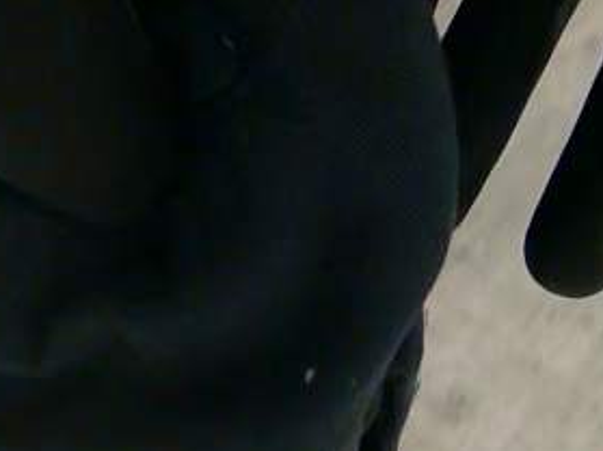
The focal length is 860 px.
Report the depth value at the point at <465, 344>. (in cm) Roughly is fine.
68 cm
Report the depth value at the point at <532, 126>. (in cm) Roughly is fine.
65 cm
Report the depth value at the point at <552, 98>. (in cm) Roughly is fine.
64 cm
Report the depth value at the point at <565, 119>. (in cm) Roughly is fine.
64 cm
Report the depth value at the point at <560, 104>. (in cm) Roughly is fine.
64 cm
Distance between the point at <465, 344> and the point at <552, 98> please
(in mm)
202 mm
